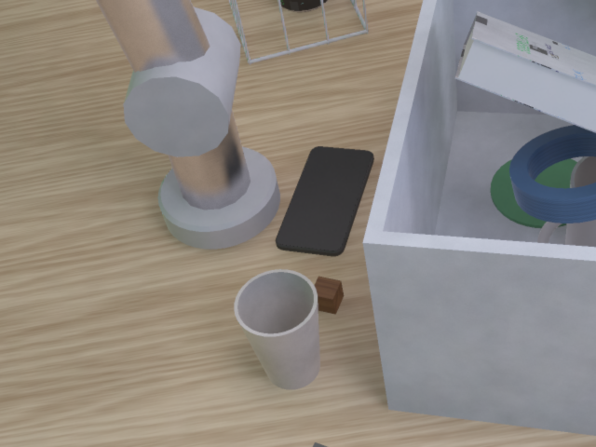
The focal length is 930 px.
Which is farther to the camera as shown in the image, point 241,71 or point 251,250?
point 241,71

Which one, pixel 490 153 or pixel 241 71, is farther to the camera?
pixel 241 71

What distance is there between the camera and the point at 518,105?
102.4cm

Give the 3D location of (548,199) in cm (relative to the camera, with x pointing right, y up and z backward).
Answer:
(19.6, 1.9, -73.1)

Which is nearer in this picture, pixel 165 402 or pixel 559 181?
pixel 165 402

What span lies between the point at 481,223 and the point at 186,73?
330 mm

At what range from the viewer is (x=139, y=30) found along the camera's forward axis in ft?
2.615

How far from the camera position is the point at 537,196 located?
73.7 cm

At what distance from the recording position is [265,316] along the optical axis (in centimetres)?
83.4

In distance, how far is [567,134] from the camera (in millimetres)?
790

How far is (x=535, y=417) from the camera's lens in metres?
0.764

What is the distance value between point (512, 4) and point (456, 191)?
19.5cm

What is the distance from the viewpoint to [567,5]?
3.007 ft

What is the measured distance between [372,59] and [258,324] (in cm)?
44.5

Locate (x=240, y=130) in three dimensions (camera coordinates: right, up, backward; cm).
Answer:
(-6.7, 10.8, -108.9)

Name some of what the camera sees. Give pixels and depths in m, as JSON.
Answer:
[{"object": "phone", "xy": [325, 201], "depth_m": 0.979}, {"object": "cup", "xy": [277, 313], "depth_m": 0.839}, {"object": "cube", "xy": [329, 294], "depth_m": 0.875}]

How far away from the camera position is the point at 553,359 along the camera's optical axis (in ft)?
2.294

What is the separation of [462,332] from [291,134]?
1.421 ft
